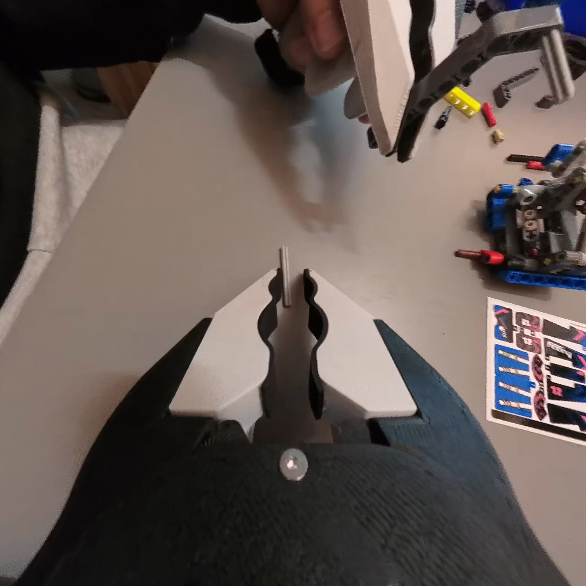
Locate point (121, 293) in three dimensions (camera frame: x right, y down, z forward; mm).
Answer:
(-98, 0, 141)

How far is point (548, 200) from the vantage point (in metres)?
0.154

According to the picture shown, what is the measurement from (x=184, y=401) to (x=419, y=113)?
0.141m

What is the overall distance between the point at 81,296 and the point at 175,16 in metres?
0.211

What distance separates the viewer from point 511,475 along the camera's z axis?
0.140 metres

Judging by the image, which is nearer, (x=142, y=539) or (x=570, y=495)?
(x=142, y=539)

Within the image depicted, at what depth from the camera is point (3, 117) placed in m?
0.188

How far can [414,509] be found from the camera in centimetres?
4.4

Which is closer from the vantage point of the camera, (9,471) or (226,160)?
(9,471)

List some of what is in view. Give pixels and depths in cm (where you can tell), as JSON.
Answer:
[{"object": "short light grey axle", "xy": [285, 279]}, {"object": "car", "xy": [555, 228], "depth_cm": 15.7}]

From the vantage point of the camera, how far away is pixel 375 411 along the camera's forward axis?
6.3 centimetres

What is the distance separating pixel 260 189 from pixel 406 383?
151mm

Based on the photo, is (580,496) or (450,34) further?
(580,496)

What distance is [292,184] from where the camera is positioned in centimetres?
17.6

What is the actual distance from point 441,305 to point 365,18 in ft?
0.497

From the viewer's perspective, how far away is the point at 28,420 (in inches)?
4.69

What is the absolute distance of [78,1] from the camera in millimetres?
168

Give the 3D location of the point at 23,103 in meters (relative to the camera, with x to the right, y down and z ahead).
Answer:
(-0.226, -0.159, 0.206)
